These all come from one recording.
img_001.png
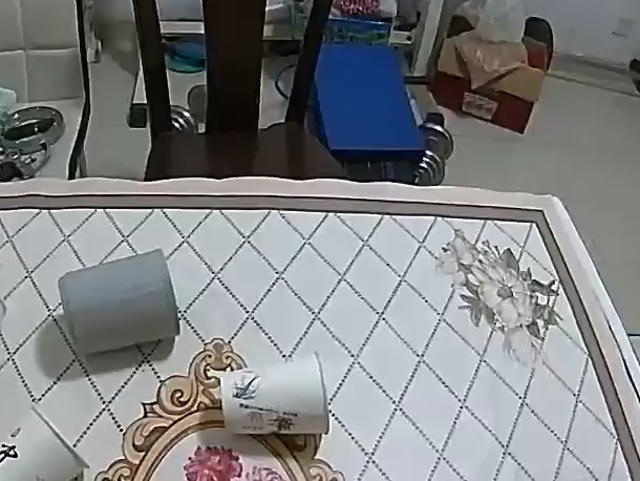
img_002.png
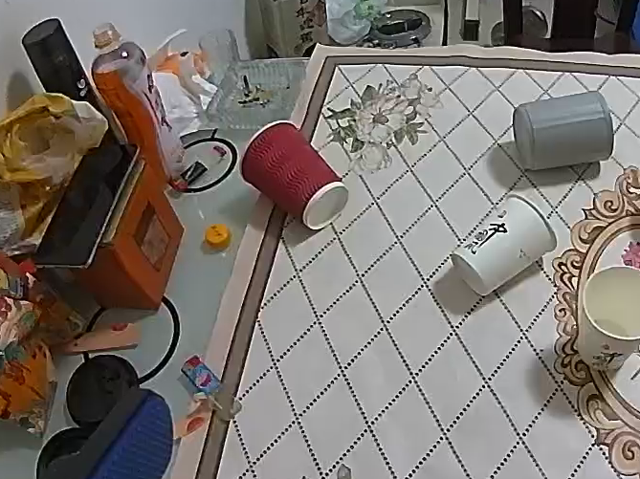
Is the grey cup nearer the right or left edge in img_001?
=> Left
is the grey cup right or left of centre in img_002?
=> Right
